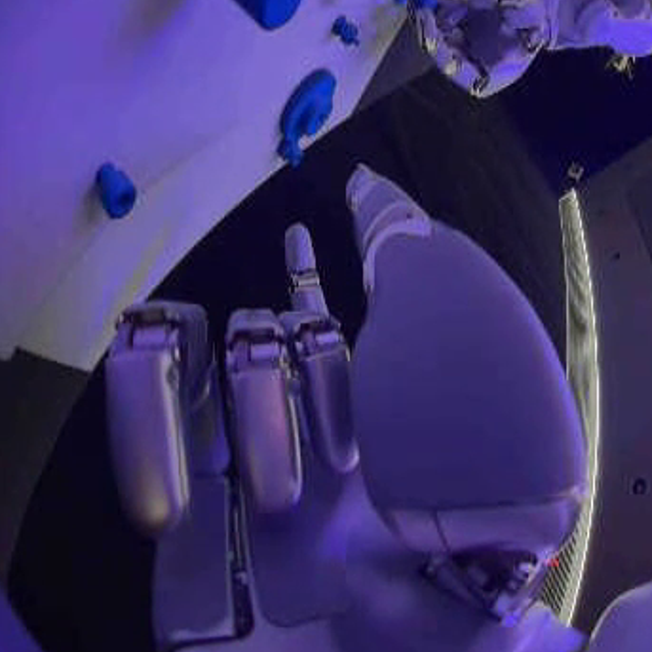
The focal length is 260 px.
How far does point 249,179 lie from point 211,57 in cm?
13.6

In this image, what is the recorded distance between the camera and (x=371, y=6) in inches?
5.29

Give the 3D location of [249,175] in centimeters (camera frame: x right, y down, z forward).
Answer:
(-7.2, -10.6, 21.3)

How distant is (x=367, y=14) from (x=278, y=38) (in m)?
0.098

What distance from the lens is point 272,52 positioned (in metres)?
0.112

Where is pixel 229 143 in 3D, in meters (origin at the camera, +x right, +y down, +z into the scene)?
(-0.068, -0.094, 0.149)

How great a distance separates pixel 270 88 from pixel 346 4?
0.233ft

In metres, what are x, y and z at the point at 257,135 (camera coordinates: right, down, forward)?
(-0.056, -0.114, 0.173)

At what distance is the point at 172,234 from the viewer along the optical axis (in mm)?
167

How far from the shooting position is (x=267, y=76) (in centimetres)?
12.6

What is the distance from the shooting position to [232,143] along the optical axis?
153 mm

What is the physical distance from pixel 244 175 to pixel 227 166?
1.42 inches

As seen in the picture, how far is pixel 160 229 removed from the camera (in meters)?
0.149

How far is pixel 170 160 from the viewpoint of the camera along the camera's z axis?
0.112m

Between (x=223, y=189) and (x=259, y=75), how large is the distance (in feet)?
0.282

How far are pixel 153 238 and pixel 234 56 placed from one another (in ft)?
0.342

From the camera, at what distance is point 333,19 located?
123 mm

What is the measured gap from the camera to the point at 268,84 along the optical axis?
13.3 cm
